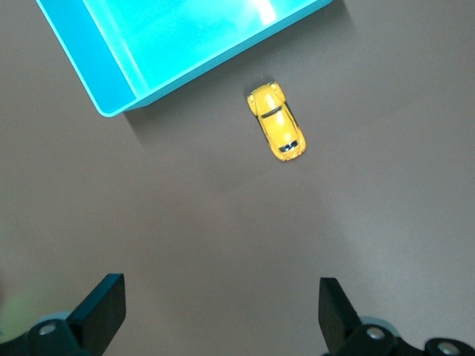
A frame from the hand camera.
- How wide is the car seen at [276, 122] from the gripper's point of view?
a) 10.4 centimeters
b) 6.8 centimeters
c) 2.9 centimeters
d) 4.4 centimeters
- d
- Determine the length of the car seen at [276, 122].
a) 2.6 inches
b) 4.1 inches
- b
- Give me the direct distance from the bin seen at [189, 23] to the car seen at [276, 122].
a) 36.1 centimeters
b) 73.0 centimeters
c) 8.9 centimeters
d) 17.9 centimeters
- d
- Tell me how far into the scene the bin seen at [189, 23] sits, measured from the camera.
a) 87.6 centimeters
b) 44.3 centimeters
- b
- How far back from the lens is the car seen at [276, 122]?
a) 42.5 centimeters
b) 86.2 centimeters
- a
